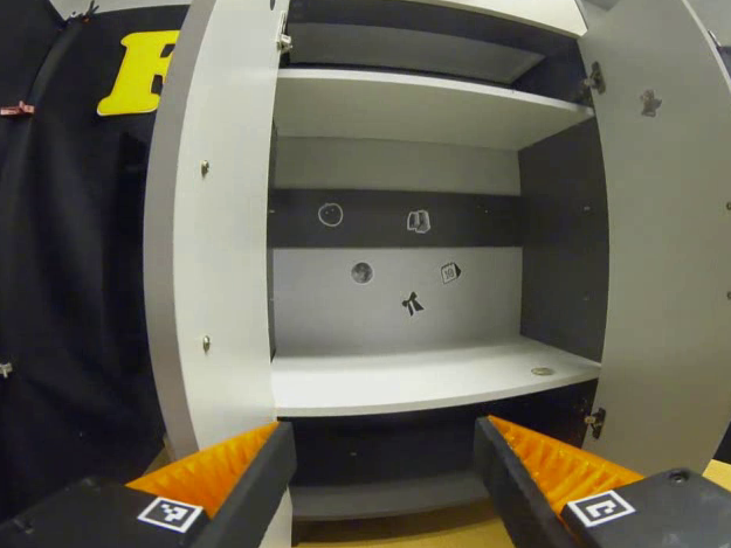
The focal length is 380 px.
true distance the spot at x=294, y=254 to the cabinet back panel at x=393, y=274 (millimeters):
189
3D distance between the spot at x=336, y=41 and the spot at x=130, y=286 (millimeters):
734
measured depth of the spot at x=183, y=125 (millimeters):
137
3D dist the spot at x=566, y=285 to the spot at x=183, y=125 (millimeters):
621
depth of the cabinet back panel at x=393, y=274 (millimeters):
699
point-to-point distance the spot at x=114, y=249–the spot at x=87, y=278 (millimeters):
118
